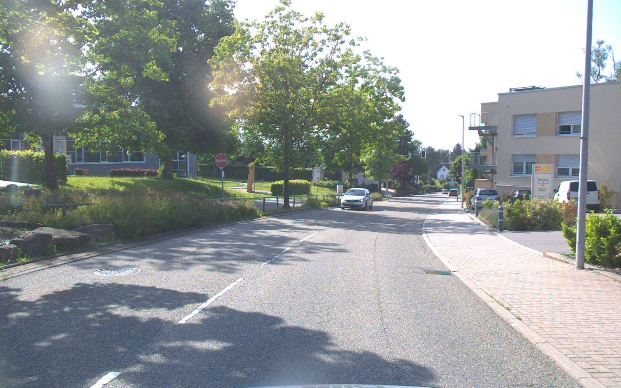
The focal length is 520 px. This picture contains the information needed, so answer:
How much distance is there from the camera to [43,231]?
35.8 feet

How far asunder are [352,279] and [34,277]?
5.17 meters

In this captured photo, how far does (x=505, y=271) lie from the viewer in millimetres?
9911

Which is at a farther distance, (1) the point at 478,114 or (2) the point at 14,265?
(1) the point at 478,114

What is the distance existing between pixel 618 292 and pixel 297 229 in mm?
12325

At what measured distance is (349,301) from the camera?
725 cm

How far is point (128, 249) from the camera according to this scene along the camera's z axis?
12247mm

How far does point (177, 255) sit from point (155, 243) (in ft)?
8.17

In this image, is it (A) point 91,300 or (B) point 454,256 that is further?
(B) point 454,256

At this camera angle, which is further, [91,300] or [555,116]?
[555,116]

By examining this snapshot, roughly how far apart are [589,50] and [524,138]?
32355 millimetres

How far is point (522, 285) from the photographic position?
27.8 feet

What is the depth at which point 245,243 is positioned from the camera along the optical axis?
14.0 meters

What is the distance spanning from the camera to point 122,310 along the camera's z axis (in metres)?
6.46

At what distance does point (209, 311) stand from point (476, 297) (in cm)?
393

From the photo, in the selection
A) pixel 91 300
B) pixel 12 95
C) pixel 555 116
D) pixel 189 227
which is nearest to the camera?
pixel 91 300

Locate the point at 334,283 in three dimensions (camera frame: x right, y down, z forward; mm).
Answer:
(314, 1439, 8498)

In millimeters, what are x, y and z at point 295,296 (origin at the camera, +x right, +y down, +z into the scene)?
(-292, 1454, 7561)

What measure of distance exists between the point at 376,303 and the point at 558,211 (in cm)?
1581

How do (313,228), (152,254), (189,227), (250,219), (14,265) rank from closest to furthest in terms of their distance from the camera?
(14,265), (152,254), (189,227), (313,228), (250,219)

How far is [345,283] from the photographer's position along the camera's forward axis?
856 cm

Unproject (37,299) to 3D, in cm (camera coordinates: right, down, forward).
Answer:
(-376, 140, 706)

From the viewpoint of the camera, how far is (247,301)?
7.03 m
